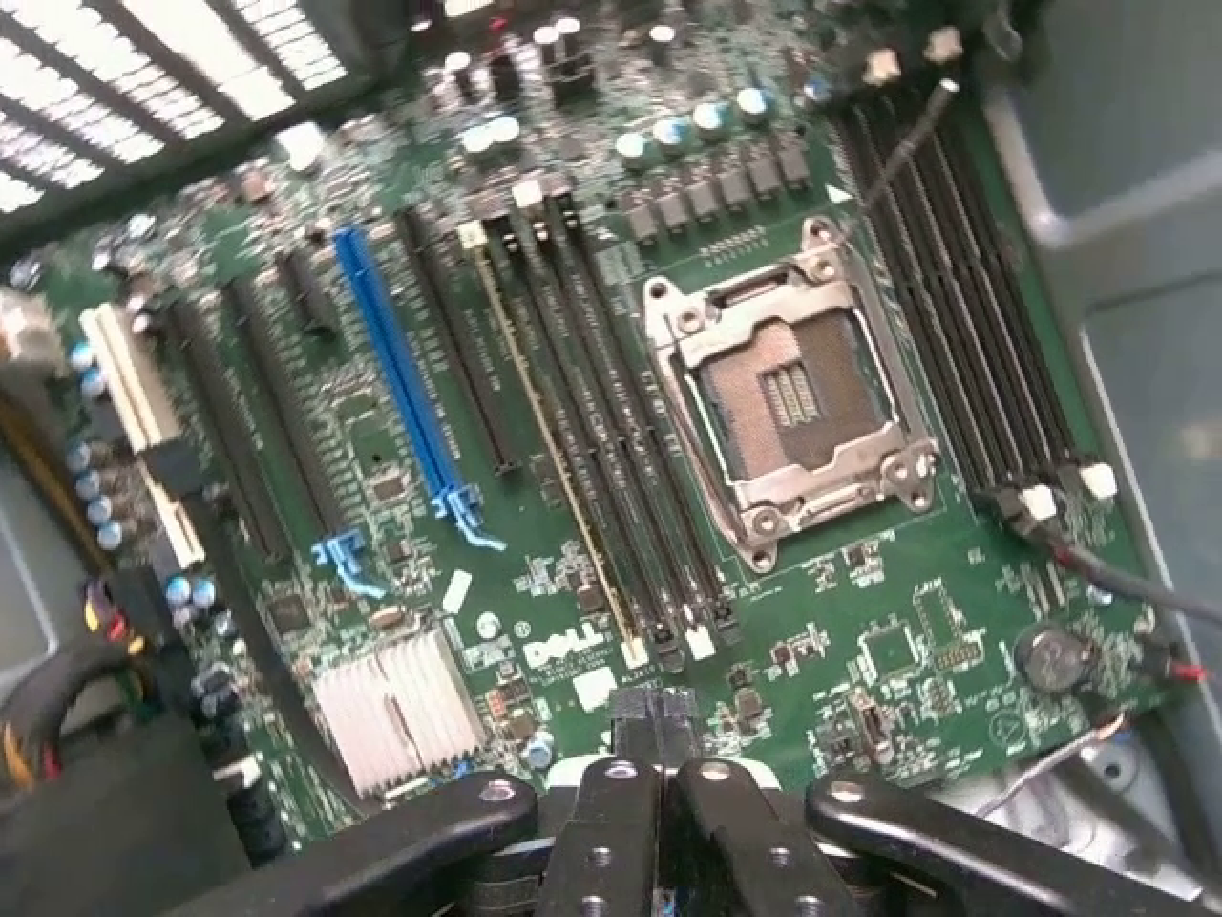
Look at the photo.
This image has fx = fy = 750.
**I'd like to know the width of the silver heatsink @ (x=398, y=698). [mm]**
45mm

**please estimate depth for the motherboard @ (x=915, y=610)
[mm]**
252mm

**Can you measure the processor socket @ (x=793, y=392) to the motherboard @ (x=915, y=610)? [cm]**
8.5cm

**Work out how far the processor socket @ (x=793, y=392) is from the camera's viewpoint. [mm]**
248mm

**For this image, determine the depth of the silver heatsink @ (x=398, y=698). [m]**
0.243m

